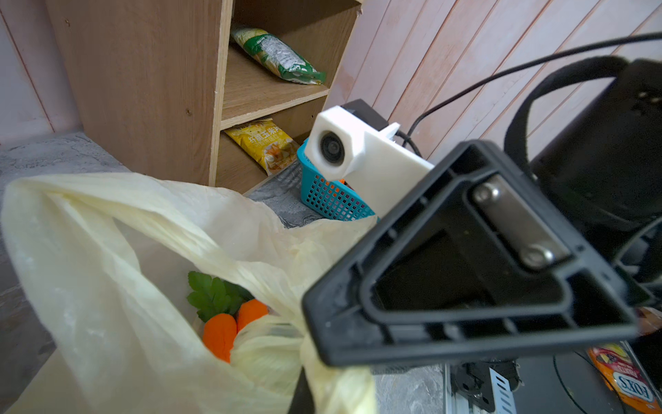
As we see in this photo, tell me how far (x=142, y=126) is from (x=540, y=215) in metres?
0.407

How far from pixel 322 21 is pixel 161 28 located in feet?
1.014

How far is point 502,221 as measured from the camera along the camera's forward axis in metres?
0.071

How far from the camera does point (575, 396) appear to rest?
0.441 meters

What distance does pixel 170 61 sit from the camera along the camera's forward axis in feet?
0.780

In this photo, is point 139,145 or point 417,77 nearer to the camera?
point 139,145

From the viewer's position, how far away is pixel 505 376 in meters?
0.412

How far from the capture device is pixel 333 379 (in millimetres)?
63

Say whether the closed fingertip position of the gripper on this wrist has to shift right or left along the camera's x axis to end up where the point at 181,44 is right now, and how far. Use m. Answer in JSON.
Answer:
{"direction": "left", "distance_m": 0.135}

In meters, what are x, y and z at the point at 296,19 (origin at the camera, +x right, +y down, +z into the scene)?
(-0.054, -0.352, 0.450)

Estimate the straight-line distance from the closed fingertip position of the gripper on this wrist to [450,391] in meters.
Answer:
0.381

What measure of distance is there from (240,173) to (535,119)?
624 mm

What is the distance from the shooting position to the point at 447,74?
0.515m

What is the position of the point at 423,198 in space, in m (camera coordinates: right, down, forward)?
(0.031, -0.004, 0.072)

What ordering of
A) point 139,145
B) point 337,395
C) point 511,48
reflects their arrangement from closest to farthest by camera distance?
1. point 337,395
2. point 139,145
3. point 511,48

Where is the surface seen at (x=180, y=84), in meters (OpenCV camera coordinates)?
(-0.153, -0.129, 0.246)

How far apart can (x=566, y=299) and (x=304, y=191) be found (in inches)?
16.55

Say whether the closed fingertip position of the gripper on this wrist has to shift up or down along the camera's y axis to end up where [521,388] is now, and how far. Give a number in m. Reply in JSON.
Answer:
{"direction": "down", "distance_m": 0.236}

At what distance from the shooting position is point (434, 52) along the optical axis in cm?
50.6

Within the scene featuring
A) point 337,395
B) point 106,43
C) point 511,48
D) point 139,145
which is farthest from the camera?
point 511,48

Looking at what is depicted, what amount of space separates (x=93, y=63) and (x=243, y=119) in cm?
20.2

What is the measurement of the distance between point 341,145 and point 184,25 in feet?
0.670

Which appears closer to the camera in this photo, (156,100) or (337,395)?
(337,395)

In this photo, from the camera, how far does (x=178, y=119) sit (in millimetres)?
273

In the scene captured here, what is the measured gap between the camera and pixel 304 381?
0.224 feet

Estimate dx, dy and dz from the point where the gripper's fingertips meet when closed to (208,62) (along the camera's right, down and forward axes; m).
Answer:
(-0.109, -0.184, 0.125)

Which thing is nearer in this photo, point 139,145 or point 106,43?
point 106,43
